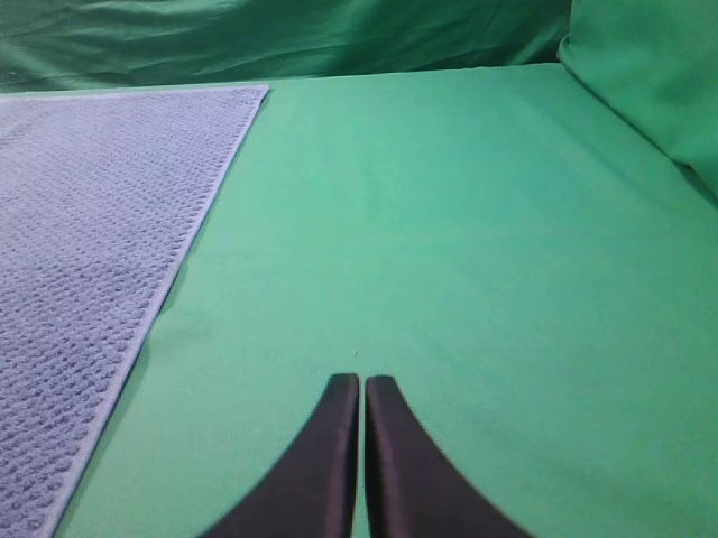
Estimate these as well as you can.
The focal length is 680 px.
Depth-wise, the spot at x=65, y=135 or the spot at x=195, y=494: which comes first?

The spot at x=195, y=494

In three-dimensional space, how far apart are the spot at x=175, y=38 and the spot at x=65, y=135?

Approx. 10.6 in

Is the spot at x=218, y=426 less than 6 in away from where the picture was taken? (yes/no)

No

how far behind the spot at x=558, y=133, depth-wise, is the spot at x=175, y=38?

Approx. 9.2 in

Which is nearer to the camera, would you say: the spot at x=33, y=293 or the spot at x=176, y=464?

The spot at x=176, y=464

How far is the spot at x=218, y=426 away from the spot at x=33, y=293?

Approx. 5.8 in

